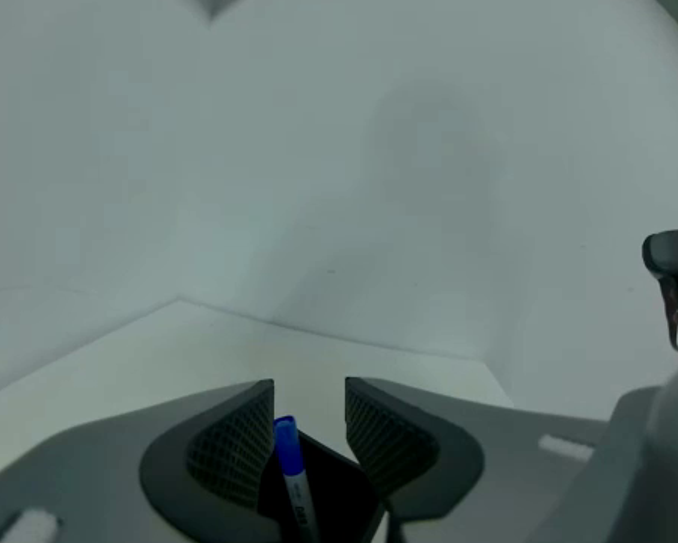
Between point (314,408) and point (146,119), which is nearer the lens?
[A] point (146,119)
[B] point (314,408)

[B] point (314,408)

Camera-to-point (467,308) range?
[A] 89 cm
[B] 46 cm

[B] 46 cm

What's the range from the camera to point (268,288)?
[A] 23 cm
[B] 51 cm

[B] 51 cm

